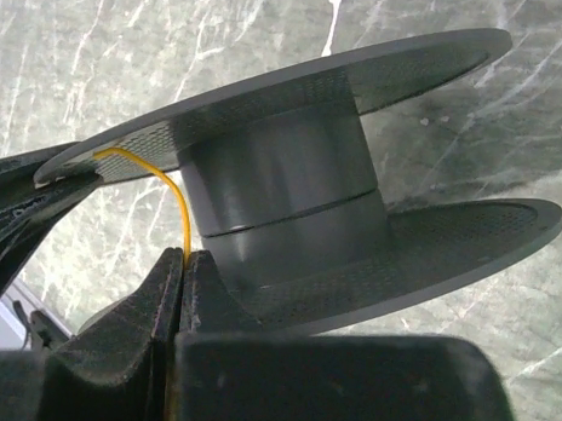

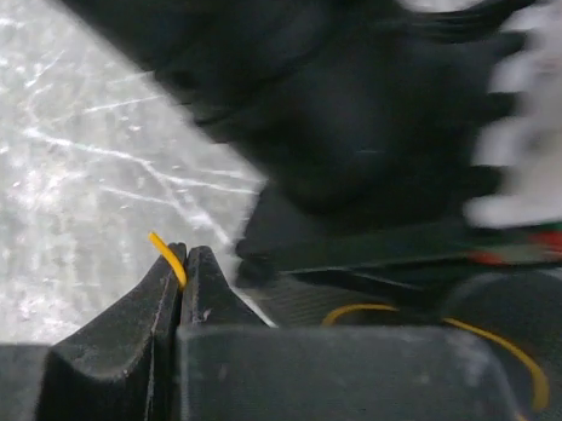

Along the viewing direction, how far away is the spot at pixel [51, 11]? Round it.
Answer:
~18 inches
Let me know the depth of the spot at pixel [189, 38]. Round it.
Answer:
~4 inches
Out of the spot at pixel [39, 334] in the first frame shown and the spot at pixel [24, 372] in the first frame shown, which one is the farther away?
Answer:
The spot at pixel [39, 334] in the first frame shown
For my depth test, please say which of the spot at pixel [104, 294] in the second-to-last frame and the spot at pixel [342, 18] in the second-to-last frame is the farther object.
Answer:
The spot at pixel [104, 294] in the second-to-last frame
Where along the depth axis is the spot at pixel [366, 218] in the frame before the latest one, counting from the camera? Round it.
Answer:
~8 inches
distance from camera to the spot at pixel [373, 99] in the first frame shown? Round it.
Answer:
~9 inches
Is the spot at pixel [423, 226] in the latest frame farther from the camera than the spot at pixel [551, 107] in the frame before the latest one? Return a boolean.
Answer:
False
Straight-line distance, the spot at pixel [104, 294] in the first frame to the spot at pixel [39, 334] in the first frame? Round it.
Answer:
~6 inches
